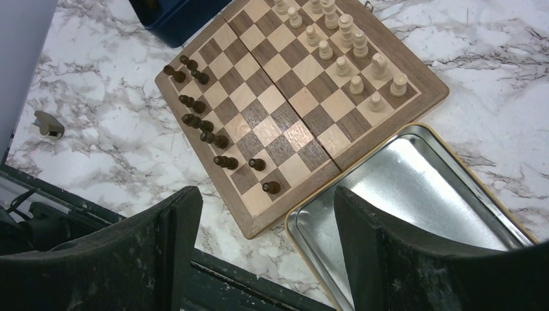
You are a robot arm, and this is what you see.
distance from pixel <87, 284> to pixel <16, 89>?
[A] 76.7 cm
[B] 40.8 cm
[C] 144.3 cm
A
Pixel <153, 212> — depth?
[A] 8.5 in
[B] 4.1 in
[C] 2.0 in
B
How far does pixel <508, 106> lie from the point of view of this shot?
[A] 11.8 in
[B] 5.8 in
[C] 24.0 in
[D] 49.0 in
A
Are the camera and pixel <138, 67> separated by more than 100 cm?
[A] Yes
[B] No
B
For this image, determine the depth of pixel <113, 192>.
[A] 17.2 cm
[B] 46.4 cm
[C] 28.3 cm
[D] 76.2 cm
B
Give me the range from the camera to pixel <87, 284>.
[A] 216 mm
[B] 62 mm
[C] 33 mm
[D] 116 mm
B
